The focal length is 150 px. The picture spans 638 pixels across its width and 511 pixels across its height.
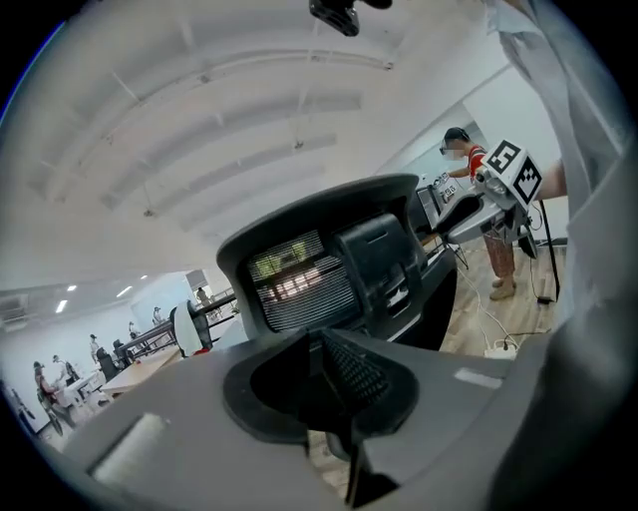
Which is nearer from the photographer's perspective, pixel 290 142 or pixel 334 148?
pixel 290 142

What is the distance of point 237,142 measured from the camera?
2263mm

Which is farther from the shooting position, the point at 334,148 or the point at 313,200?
the point at 334,148

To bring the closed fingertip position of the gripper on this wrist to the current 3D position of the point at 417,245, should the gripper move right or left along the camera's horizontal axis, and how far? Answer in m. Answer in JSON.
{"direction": "right", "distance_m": 0.169}

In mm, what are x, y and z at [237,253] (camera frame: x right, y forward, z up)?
(-91, 156, 3)

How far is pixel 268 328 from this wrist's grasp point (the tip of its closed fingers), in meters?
0.11

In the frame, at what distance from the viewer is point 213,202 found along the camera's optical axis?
3.48 m

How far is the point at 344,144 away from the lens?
3392 mm

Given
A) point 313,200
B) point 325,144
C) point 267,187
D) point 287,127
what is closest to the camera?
point 313,200

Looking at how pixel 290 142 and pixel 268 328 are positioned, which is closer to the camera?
pixel 268 328

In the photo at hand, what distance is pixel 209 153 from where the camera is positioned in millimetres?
2153

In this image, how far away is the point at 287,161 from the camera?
3.36m

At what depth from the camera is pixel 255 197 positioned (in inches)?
161.53

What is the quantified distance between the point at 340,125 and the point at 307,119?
849 mm

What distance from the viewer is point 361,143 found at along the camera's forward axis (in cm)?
339.9

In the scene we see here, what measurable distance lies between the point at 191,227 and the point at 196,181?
1.93 metres

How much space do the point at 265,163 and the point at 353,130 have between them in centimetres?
227.6

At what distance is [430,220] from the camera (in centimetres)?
128.5

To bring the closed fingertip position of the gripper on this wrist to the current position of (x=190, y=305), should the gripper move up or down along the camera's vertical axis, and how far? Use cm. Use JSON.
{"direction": "down", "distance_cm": 44.3}

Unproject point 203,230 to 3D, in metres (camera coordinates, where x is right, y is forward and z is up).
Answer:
(-3.873, 4.279, 0.853)

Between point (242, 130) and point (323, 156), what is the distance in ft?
7.19

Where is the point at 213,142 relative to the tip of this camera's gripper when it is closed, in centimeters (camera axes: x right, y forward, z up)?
(-190.6, 187.3, 209.5)

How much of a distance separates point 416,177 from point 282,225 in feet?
0.65

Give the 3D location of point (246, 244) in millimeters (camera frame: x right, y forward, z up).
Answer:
(-78, 151, 12)

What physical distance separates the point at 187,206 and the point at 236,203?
1.36 metres

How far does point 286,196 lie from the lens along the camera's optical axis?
4674mm

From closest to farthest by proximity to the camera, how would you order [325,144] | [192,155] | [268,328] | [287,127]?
[268,328] → [192,155] → [287,127] → [325,144]
